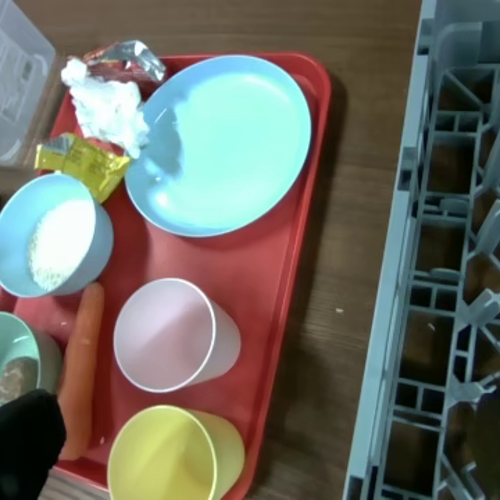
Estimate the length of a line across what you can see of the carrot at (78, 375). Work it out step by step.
Physical span ≈ 14.5 cm
Edges: (70, 458), (87, 285)
Span in the image = √((87 − 70)² + (458 − 285)²) = 174 px
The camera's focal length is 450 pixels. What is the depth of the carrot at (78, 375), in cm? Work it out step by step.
Distance = focal length × physical span / span in the image = 450 × 14.5 / 174 = 37.5 cm
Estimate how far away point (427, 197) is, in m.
0.346
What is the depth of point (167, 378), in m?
0.322
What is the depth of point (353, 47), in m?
0.423
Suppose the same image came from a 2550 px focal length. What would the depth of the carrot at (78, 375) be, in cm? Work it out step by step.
Distance = focal length × physical span / span in the image = 2550 × 14.5 / 174 = 212.5 cm
